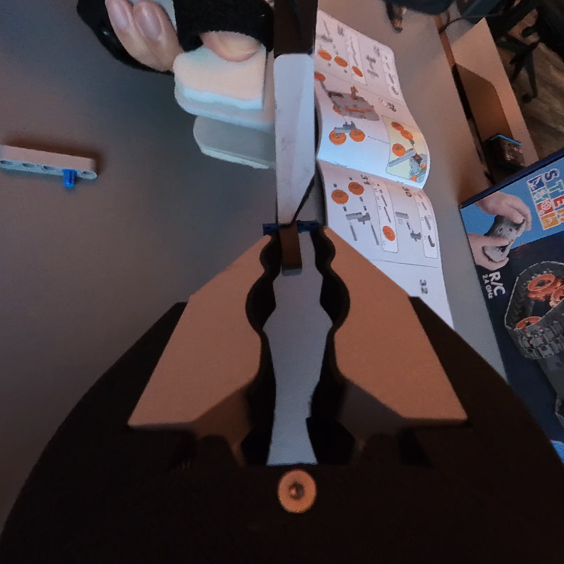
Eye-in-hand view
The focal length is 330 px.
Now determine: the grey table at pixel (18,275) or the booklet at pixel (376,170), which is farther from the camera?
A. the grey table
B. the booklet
B
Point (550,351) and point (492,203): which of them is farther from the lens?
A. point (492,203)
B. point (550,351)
A
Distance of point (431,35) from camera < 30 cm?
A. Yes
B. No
B
